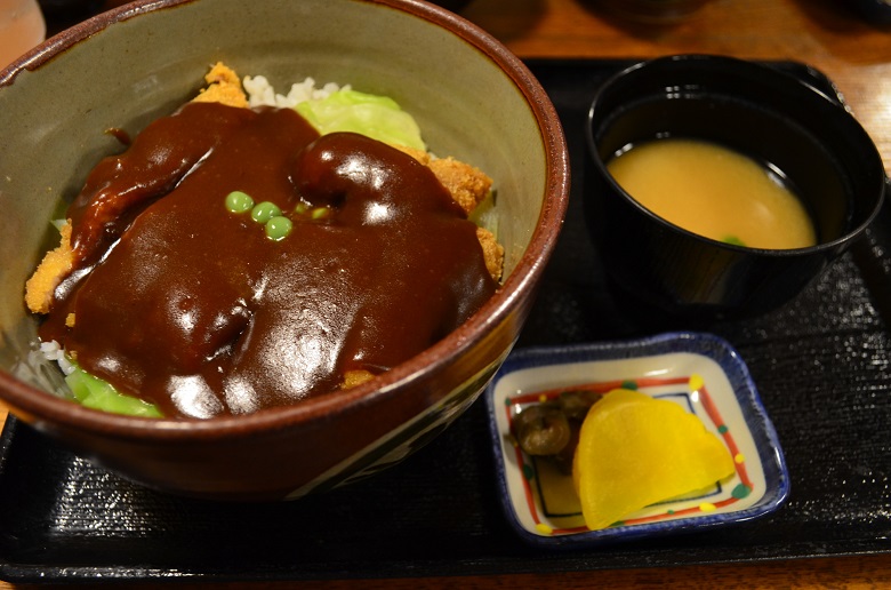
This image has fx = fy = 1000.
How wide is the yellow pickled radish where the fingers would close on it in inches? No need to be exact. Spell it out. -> two inches
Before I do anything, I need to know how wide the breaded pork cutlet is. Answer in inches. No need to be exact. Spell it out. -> four inches
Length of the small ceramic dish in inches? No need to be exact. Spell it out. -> four inches
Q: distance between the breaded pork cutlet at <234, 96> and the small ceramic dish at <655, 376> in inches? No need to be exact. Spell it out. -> seven inches
